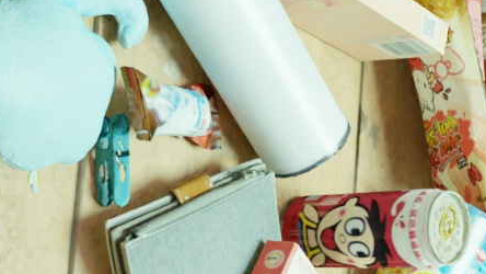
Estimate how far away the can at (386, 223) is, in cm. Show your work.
Edges: (281, 228), (469, 228)
Physical span ≈ 13.0 cm
Span in pixels = 469 - 281 = 188 px
Focal length ≈ 1000 px
Distance = focal length × physical span / span in pixels = 1000 × 13.0 / 188 = 69.1 cm
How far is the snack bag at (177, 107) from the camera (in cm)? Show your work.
Edges: (120, 67), (220, 146)
Physical span ≈ 7.8 cm
Span in pixels = √((220 - 120)² + (146 - 67)²) = 127 px
Distance = focal length × physical span / span in pixels = 1000 × 7.8 / 127 = 61.4 cm
